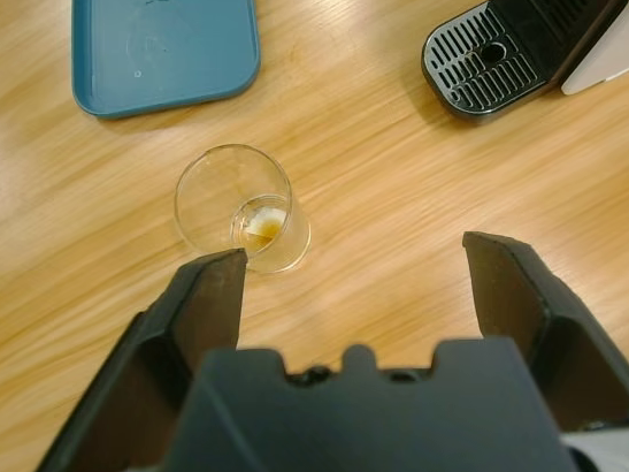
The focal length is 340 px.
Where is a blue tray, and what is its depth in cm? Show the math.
Location: (162, 42)
Opposite edges: (73, 46), (258, 46)
Span in pixels = 258 - 73 = 185 px
Physical span ≈ 17.3 cm
Depth = focal length × physical span / span in pixels = 340 × 17.3 / 185 = 31.8 cm
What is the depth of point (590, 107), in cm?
28.2
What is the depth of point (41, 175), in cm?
29.9
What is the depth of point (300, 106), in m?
0.295
